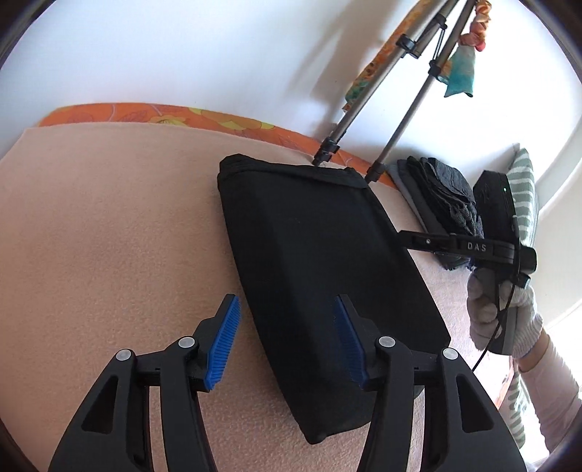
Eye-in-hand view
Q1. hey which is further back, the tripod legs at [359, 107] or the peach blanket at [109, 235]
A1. the tripod legs

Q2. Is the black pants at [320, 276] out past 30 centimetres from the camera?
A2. no

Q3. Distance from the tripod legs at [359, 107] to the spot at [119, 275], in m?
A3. 0.353 metres

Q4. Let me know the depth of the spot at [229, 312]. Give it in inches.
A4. 3.8 inches

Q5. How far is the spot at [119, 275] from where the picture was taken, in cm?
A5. 13.6 centimetres

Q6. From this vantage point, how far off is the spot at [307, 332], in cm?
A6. 14.3 centimetres

